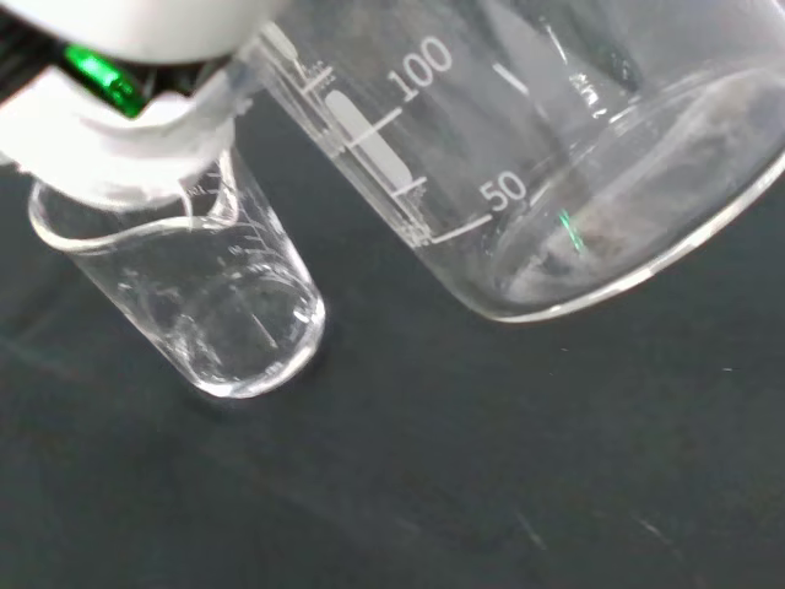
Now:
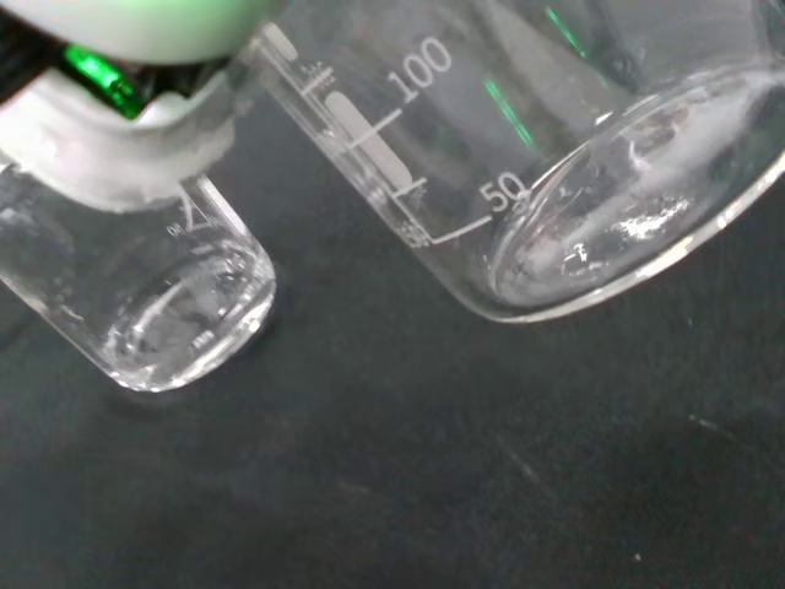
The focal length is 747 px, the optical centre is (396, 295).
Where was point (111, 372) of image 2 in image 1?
[189, 375]
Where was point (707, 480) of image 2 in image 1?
[649, 569]
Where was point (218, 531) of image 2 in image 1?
[302, 537]
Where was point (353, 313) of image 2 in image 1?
[396, 365]
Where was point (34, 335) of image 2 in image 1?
[83, 301]
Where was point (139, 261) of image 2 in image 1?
[237, 311]
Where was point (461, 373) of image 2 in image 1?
[486, 446]
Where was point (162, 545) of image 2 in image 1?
[255, 539]
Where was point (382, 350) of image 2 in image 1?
[422, 408]
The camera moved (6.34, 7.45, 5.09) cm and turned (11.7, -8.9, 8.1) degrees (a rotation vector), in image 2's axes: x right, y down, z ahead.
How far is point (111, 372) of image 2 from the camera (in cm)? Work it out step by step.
Same point in image 1: (189, 375)
Lens distortion: small
With the camera's turn undone = (189, 375) rotated by (-11.7, 8.9, -8.1) degrees = (327, 551)
Parallax in x = 327 - 111 = 216 px
Pixels from centre = 327 - 396 = -69 px
Depth = (focal length * move right - pixels from centre * move ahead) / parallax = (747 * 6.34 - (-69) * 5.09) / 216 = (4735.98 - (-351.21)) / 216 = 5087.19 / 216 = 23.6 cm
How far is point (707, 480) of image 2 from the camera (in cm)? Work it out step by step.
Same point in image 1: (649, 569)
Lens distortion: small
With the camera's turn undone = (649, 569) rotated by (-11.7, 8.9, -8.1) degrees = (878, 733)
Parallax in y = 733 - 480 = 253 px
Pixels from centre = 733 - 295 = 438 px
Depth = (focal length * move down - pixels from centre * move ahead) / parallax = (747 * 7.45 - 438 * 5.09) / 253 = (5565.15 - 2229.42) / 253 = 3335.73 / 253 = 13.2 cm
